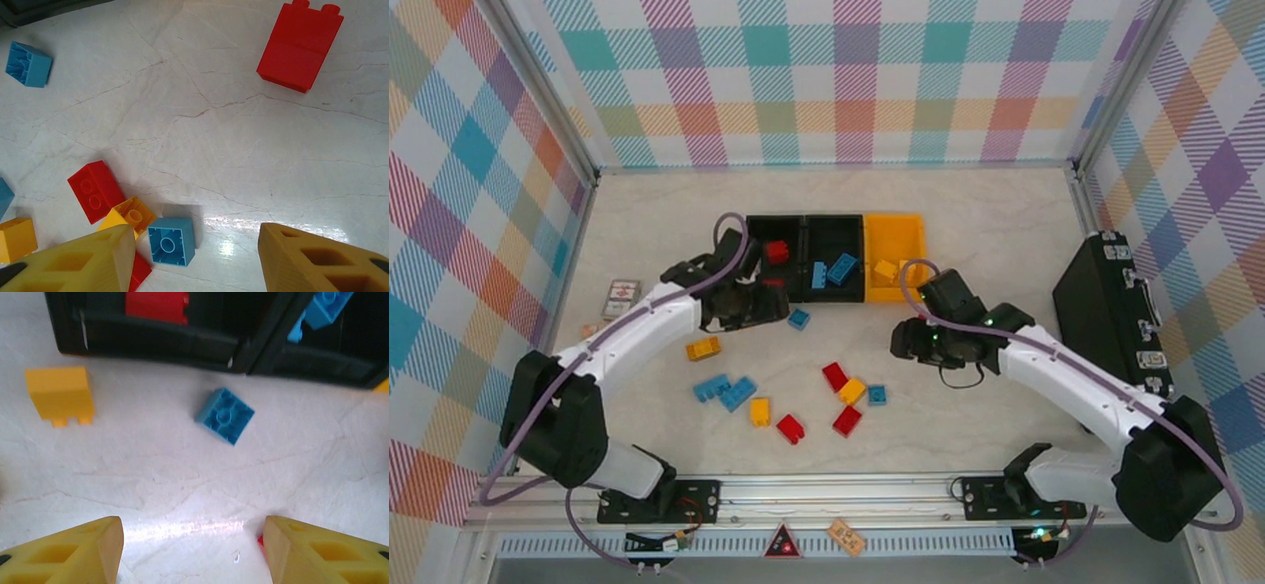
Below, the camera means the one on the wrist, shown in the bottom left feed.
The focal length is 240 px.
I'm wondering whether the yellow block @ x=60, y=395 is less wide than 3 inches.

yep

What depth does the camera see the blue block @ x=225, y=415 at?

18.8 centimeters

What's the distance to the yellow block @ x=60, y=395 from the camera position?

13.6 centimeters

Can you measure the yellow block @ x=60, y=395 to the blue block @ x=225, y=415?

11.5 centimeters

